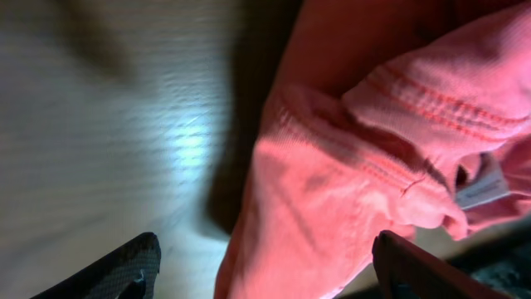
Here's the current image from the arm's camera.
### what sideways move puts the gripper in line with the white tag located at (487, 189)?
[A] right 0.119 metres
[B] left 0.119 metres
A

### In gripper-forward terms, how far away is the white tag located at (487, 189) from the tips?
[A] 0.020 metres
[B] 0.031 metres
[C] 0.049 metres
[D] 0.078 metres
C

